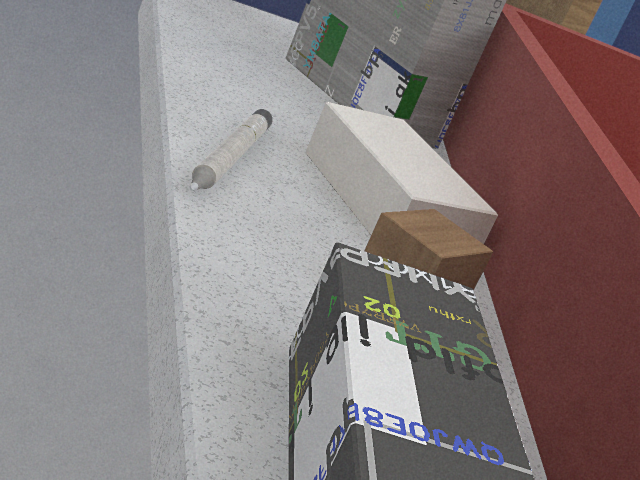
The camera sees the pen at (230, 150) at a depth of seventeen inches.
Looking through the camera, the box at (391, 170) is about seventeen inches away.
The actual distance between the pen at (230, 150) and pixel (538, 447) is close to seven inches.
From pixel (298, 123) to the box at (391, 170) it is four inches.
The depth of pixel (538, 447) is thirteen inches.
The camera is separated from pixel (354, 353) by ten inches.
